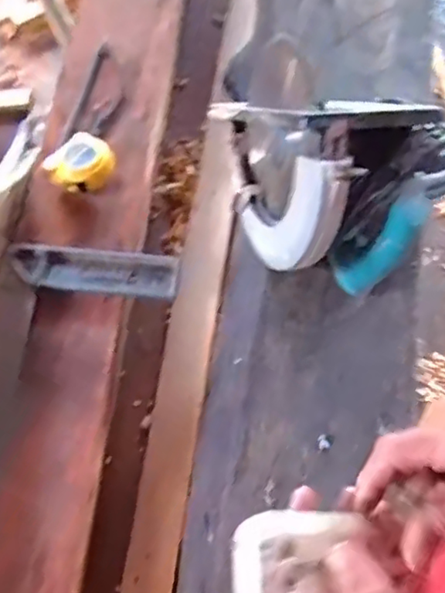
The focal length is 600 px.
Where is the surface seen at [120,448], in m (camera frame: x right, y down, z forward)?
(-0.108, 0.162, 0.632)

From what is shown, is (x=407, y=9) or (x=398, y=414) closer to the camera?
(x=398, y=414)

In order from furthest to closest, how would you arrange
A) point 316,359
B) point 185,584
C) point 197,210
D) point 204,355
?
point 197,210 > point 204,355 > point 316,359 > point 185,584

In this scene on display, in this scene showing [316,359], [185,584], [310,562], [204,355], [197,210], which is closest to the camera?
[310,562]

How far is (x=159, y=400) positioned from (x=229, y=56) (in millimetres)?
474

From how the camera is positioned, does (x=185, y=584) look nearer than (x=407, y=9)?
Yes

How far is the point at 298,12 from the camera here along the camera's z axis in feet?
2.522

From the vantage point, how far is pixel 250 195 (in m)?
0.623

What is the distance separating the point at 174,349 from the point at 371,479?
36.0cm

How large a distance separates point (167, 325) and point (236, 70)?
1.142 feet

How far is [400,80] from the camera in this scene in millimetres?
744

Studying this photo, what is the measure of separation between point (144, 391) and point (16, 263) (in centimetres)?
18.7

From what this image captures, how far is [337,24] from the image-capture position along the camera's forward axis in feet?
2.487

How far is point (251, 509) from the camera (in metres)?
0.535

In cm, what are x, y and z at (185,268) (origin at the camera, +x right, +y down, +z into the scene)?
(-4.2, -3.0, 71.0)

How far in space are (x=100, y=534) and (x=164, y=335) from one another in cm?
22.2

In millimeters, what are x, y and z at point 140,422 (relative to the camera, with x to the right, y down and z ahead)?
(-87, 136, 640)

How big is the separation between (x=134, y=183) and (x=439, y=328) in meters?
1.011

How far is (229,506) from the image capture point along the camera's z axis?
53.7 cm

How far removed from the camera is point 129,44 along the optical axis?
0.821 meters

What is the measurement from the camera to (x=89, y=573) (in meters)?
0.575

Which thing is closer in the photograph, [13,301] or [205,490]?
[205,490]

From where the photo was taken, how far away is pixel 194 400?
63.8 cm
